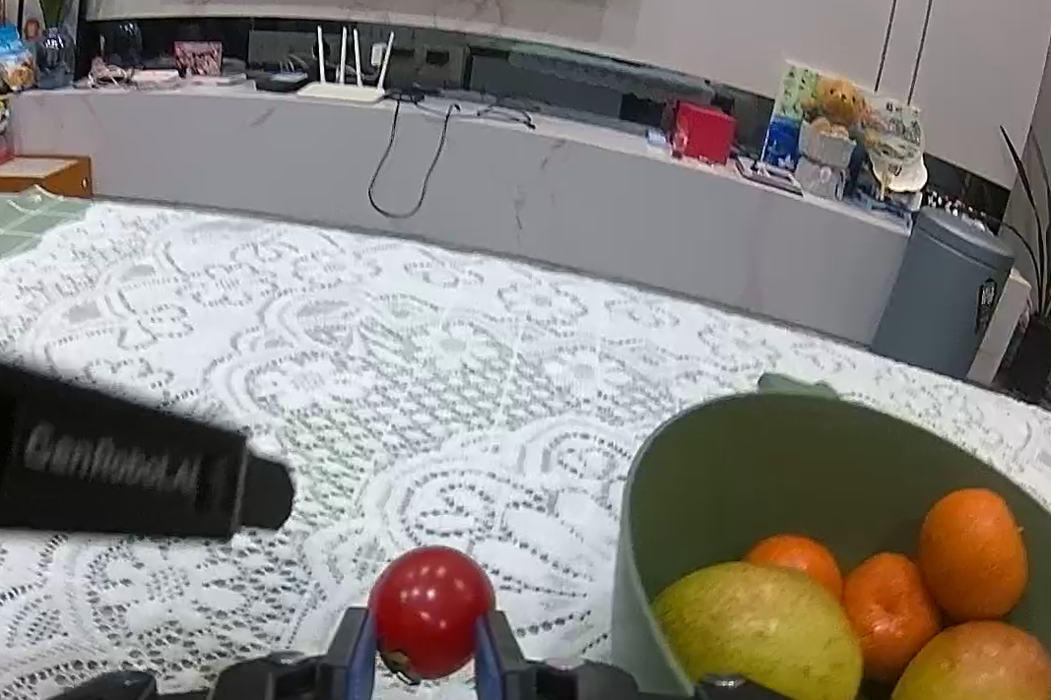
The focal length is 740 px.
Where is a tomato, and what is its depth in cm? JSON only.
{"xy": [429, 597], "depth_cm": 14.2}
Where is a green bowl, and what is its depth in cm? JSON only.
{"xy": [736, 472], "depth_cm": 24.1}
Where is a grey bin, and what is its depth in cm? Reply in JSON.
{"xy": [955, 268], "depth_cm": 121.9}
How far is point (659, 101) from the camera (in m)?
1.68
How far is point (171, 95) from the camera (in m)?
1.65
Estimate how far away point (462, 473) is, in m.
0.32
